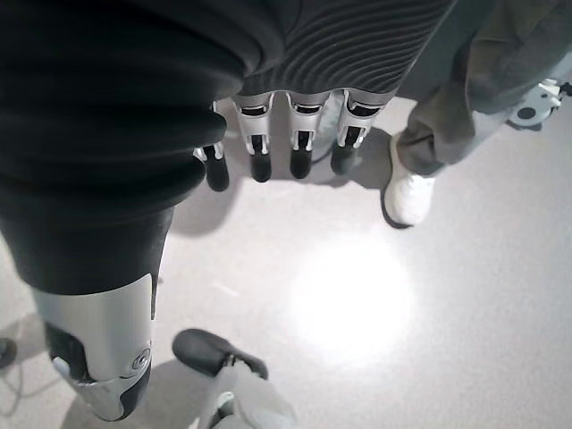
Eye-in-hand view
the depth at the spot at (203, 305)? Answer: 59.6cm.
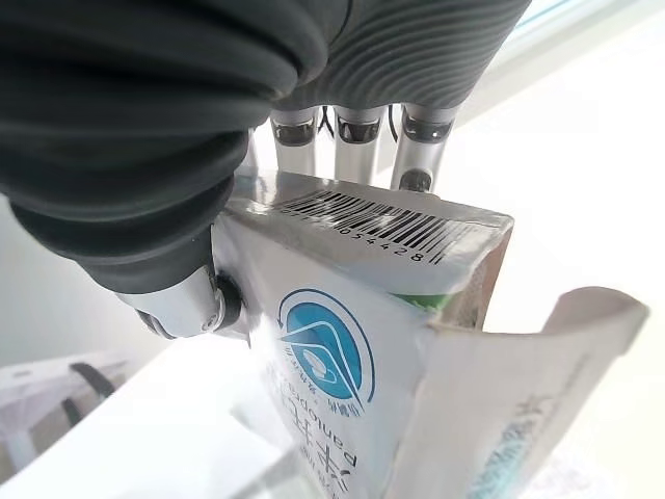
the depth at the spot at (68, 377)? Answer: 51.9cm.
